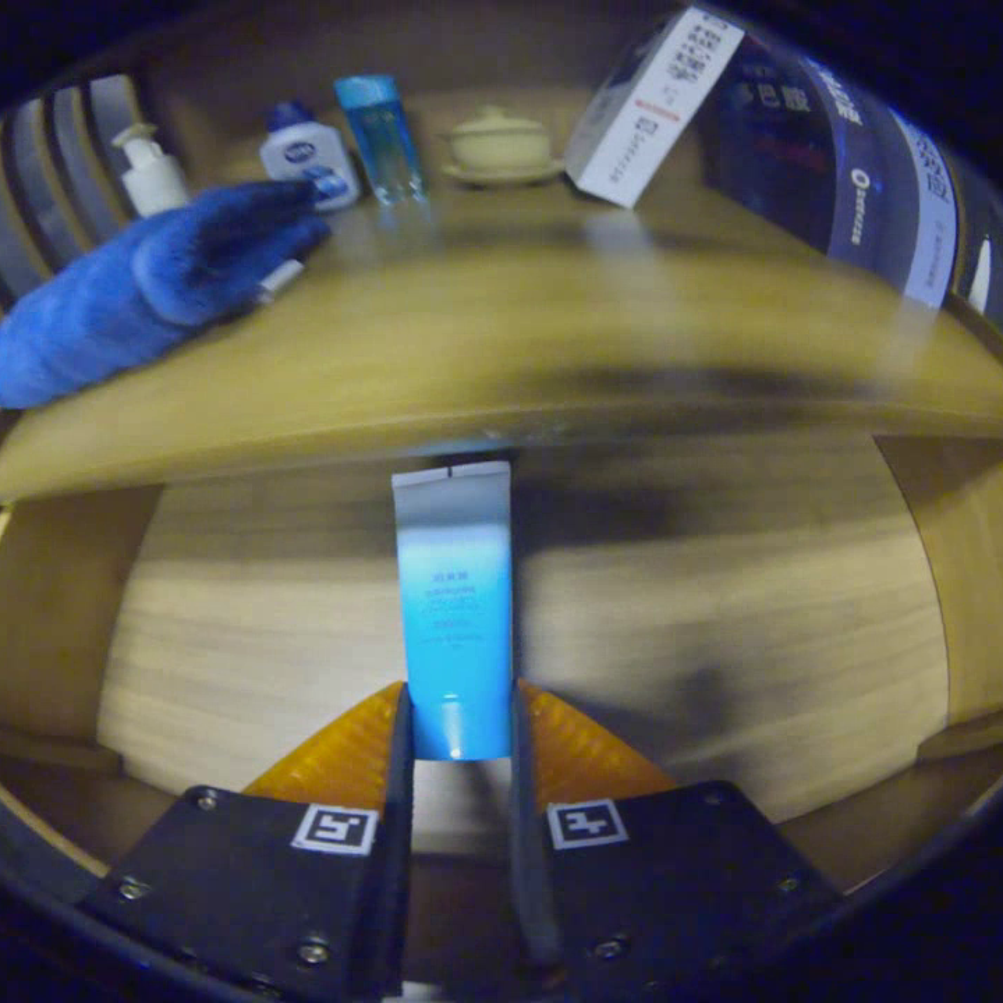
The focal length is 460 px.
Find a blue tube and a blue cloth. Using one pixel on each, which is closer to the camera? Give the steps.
Blue tube: pixel (456, 576), depth ≈ 14.6 cm
Blue cloth: pixel (170, 276), depth ≈ 11.0 cm
Compare the depths: 11.0 < 14.6
Closer: blue cloth
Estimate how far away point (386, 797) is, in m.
0.077
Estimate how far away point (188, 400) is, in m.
0.128
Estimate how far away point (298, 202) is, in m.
0.173
